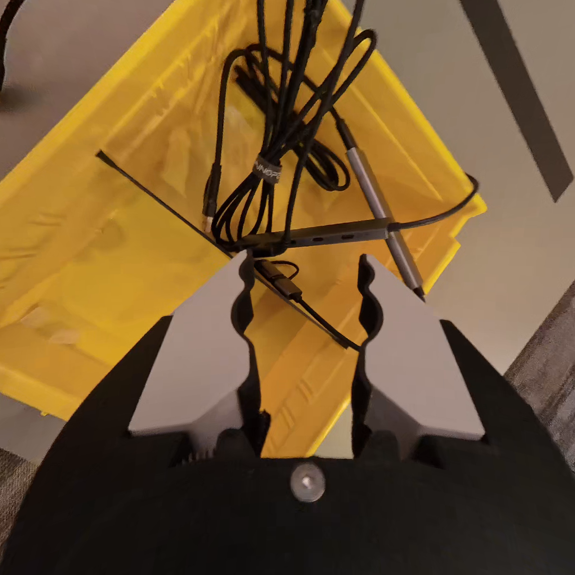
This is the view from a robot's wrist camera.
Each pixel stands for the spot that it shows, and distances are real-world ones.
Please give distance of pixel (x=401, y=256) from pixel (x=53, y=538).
Pixel (x=401, y=256) and pixel (x=53, y=538) are 188 millimeters apart.
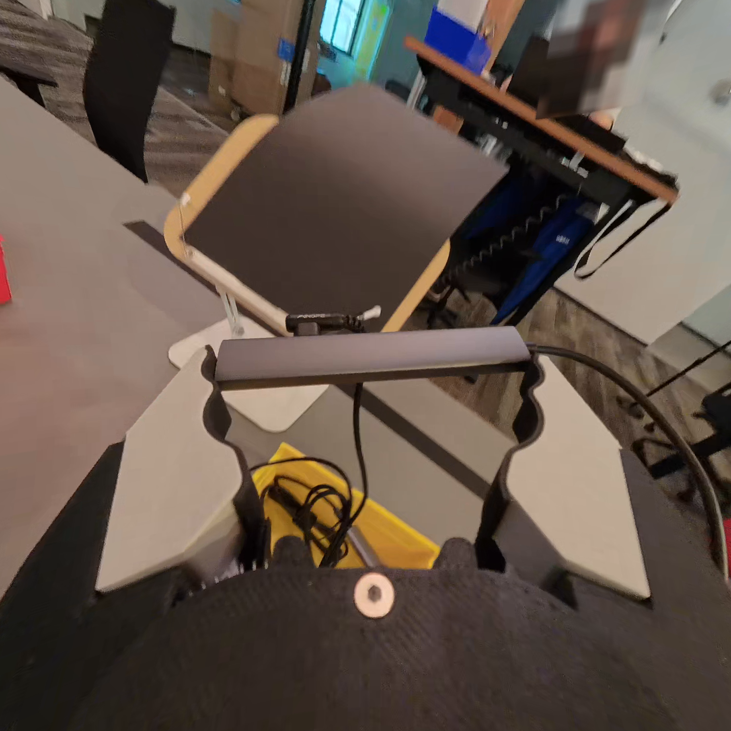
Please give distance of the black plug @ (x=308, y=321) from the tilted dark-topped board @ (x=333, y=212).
The black plug @ (x=308, y=321) and the tilted dark-topped board @ (x=333, y=212) are 346 millimeters apart.
